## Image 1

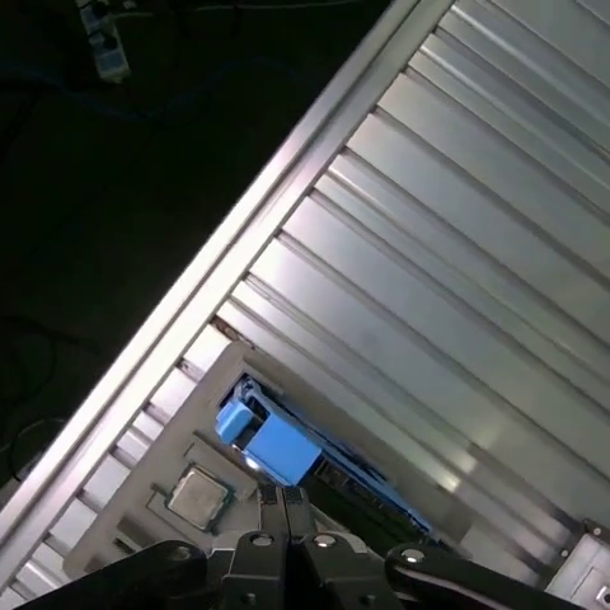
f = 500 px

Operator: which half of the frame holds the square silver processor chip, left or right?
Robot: left
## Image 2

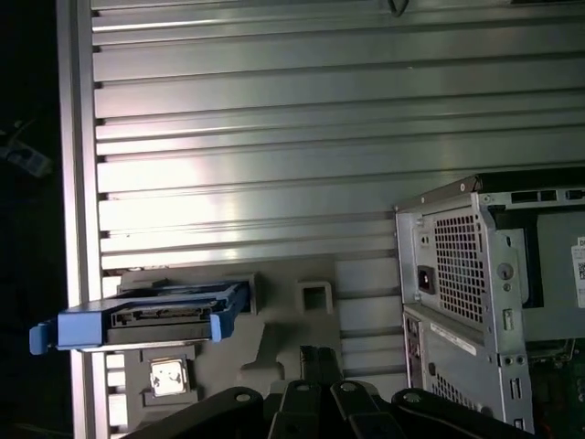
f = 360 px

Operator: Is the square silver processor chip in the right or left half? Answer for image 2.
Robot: left
